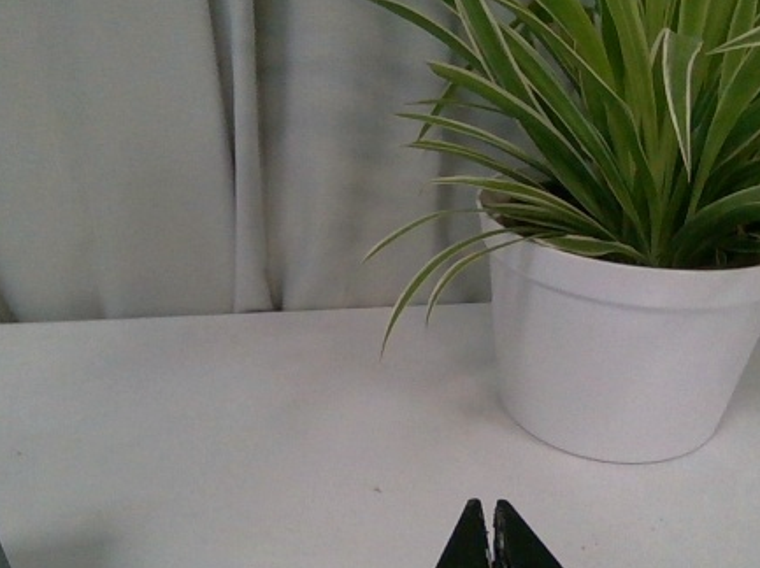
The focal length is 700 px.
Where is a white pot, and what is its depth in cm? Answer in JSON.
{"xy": [632, 342], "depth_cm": 34.4}
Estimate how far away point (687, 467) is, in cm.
39.7
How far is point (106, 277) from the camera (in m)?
0.535
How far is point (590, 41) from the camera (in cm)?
31.1
